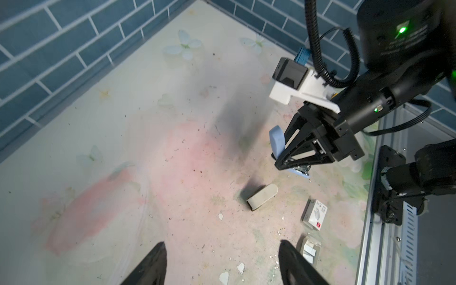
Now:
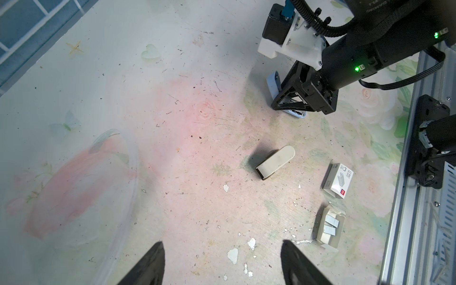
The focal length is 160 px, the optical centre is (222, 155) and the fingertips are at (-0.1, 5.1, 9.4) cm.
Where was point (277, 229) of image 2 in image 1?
[263, 256]
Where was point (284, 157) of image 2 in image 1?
[269, 193]
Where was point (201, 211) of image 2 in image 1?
[198, 236]
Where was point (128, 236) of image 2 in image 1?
[134, 256]
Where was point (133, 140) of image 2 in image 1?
[145, 172]
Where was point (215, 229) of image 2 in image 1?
[210, 253]
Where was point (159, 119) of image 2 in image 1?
[168, 155]
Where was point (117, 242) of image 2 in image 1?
[124, 261]
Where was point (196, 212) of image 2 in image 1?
[194, 237]
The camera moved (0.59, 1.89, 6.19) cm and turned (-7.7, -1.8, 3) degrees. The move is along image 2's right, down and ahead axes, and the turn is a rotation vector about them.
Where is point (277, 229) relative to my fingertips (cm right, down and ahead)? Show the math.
Same point in image 1: (263, 256)
Lens distortion: small
Without the rotation = (263, 256) rotated by (7.7, 1.8, -3) degrees = (270, 227)
Disparity in x = 270 − 277 = -7 px, too small to triangulate
Depth ≈ 27.4 cm
Right of the camera ≈ 9.5 cm
Down from the camera ≈ 11.9 cm
Offset = (right, down, depth) − fingertips = (9.5, 11.9, 27.4) − (-0.1, 5.1, 9.4) = (9.6, 6.8, 18.0) cm
Would the fingertips close on that exact spot? no
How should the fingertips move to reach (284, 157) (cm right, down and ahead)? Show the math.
Same point in image 1: (269, 193)
Lens distortion: small, but non-square pixels can throw off triangulation
Depth ≈ 25.7 cm
Right of the camera = (x − centre x) × depth ÷ focal length = (284 − 222) × 25.7 ÷ 160 = 10.0 cm
Down from the camera = (y − centre y) × depth ÷ focal length = (157 − 155) × 25.7 ÷ 160 = 0.3 cm
Offset = (right, down, depth) − fingertips = (10.0, 0.3, 25.7) − (-0.1, 5.1, 9.4) = (10.1, -4.8, 16.3) cm
Would the fingertips close on that exact spot? no
